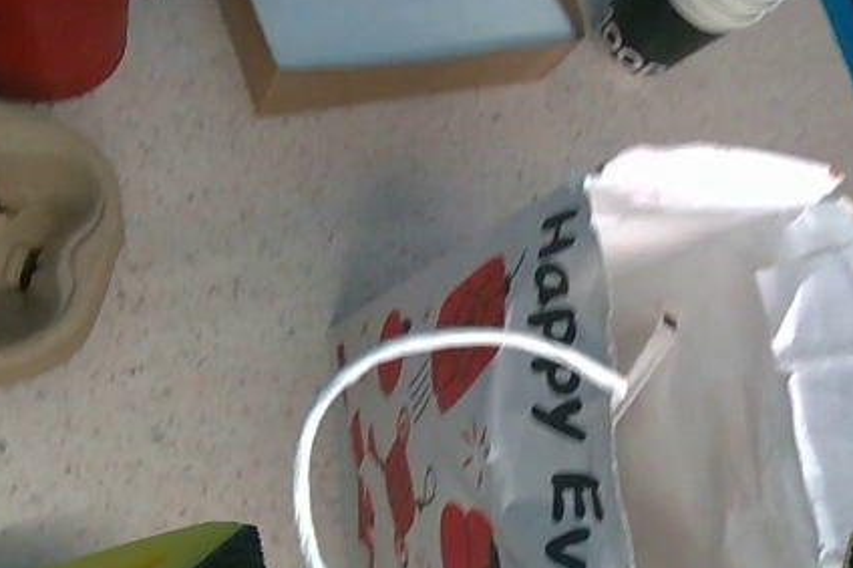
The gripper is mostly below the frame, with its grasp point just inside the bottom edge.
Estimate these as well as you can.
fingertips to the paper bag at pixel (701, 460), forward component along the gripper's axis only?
The fingertips would come level with the paper bag at pixel (701, 460) after a forward move of 0.206 m.

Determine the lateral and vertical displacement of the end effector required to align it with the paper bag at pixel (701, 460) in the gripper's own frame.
Aligning the claw with the paper bag at pixel (701, 460) in the end effector's frame takes 0.068 m to the right and 0.157 m down.

